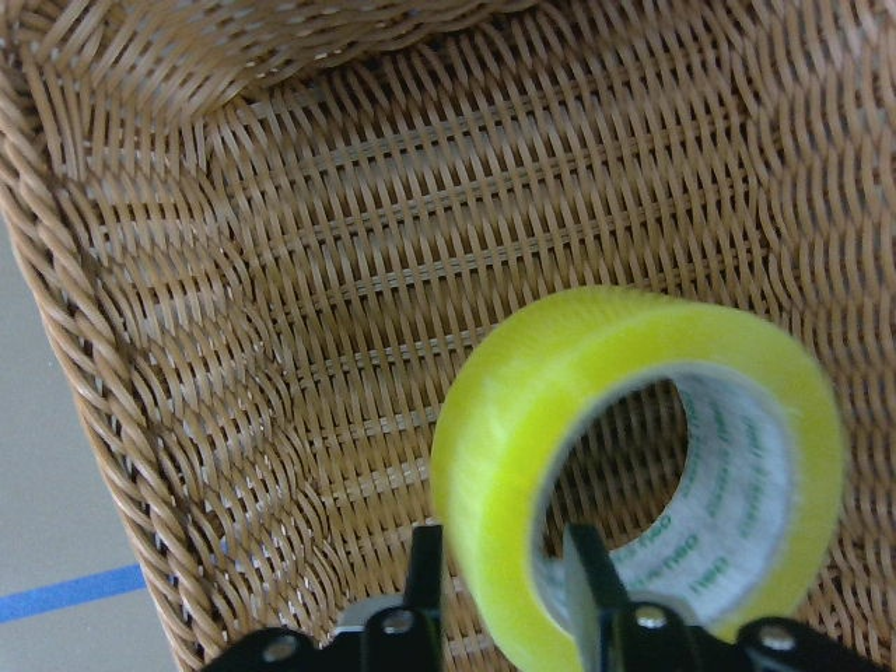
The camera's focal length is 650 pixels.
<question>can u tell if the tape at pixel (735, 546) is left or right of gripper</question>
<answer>right</answer>
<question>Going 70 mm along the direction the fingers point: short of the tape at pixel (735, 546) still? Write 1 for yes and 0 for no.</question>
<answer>0</answer>
